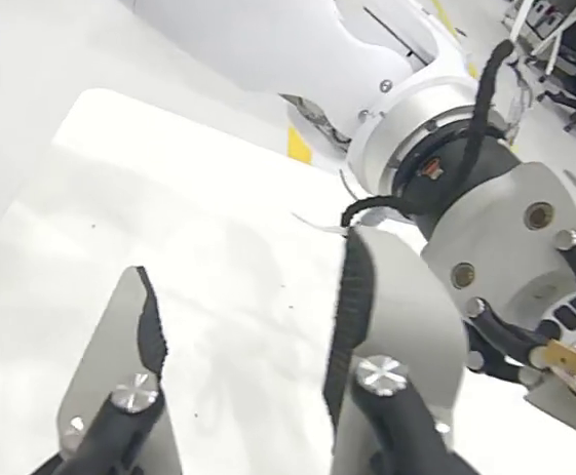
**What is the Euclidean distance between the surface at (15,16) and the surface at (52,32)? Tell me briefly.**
Just about 15.6 centimetres.

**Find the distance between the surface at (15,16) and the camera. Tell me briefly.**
Around 182.9 centimetres.

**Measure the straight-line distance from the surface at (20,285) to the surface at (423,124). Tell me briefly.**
Approximately 29.3 centimetres.

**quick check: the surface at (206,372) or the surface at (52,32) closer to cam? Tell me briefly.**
The surface at (206,372), I think.

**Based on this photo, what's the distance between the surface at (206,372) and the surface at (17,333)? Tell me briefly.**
14.0 centimetres or so.

